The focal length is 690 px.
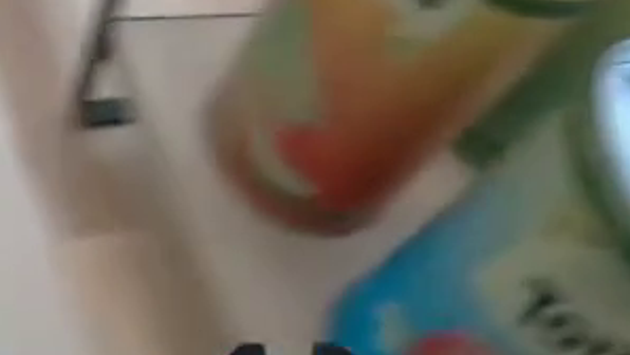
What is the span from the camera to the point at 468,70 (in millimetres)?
157

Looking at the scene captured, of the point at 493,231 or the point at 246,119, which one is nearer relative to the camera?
the point at 493,231

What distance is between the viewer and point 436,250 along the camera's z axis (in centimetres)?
15.6

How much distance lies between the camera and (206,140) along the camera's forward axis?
21.6 centimetres

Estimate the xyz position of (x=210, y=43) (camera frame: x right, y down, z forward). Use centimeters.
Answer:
(-3.7, -4.6, 23.9)

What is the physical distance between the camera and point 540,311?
0.129 meters

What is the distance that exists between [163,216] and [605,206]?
170mm

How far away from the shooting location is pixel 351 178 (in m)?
0.182

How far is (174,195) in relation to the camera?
203 mm

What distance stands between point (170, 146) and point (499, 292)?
0.116m

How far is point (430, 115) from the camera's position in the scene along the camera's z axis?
0.167 meters

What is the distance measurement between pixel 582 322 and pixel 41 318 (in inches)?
6.26

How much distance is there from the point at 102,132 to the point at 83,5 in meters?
0.074

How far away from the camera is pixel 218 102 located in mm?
207

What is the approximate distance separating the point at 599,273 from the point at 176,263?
15.8 cm

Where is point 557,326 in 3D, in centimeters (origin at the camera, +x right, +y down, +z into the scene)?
(4.3, 2.7, 12.7)

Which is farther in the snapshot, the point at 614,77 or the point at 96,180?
the point at 96,180

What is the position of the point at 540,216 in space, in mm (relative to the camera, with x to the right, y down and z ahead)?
(40, 8, 130)

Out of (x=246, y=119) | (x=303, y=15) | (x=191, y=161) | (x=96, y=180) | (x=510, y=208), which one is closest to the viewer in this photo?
(x=510, y=208)

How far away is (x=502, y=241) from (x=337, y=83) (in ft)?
0.174

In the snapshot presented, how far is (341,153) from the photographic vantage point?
0.175 m

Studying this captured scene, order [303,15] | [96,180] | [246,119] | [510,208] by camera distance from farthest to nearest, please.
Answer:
[96,180] > [246,119] > [303,15] > [510,208]

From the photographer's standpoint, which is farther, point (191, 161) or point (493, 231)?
point (191, 161)
